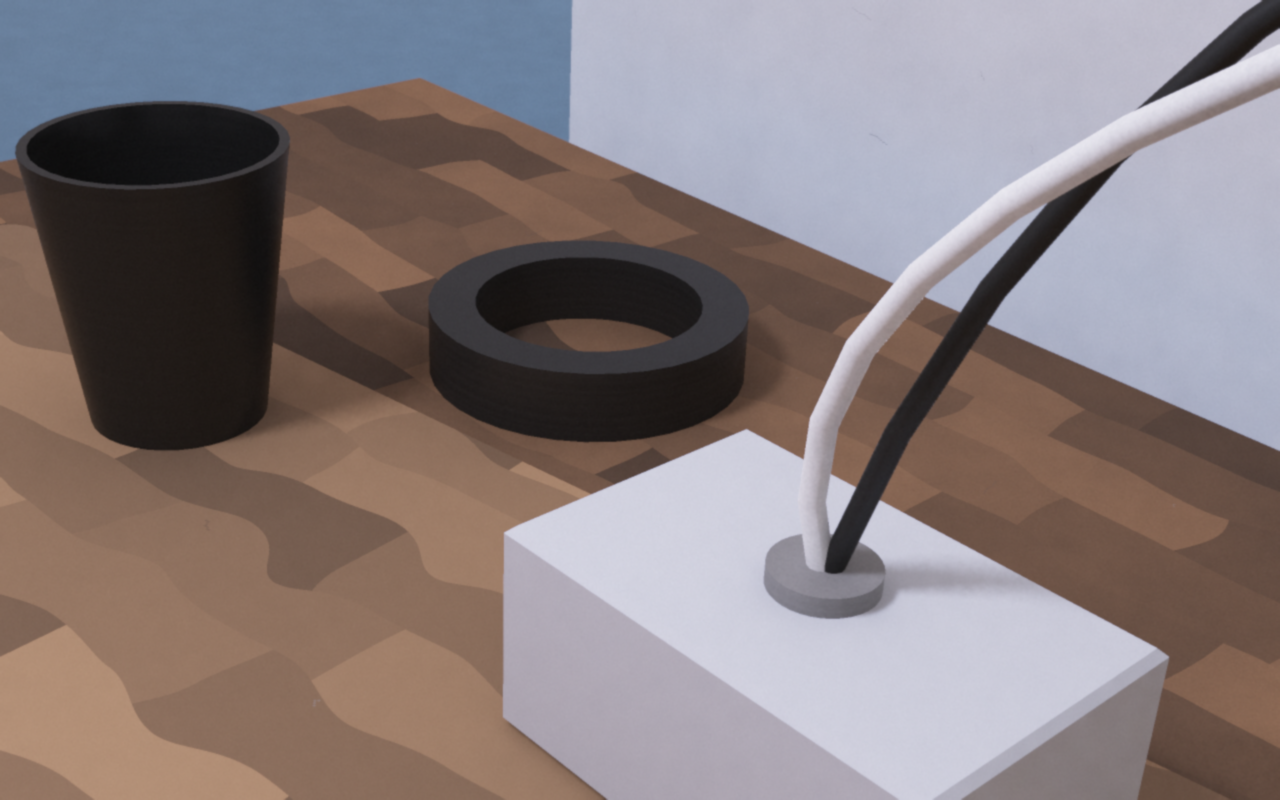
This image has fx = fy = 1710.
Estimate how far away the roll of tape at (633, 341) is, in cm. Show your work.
Actual size ≈ 10.3 cm
Endpoints: (429, 341), (746, 341)
Apparent size = 746 - 429 = 317 px
Distance = focal length × actual size / apparent size = 1710 × 10.3 / 317 = 55.6 cm
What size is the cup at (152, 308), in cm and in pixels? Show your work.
Actual size ≈ 10.9 cm
Endpoints: (152, 101), (152, 449)
Apparent size = 449 - 101 = 348 px
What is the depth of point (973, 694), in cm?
33.4
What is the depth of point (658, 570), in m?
0.368
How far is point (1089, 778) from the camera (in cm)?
34.6
